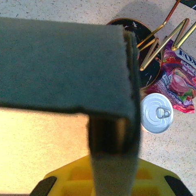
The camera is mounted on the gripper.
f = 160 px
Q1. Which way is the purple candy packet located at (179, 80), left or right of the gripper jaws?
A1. right

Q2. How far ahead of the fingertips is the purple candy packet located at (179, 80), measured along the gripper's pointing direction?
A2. roughly 10.6 in

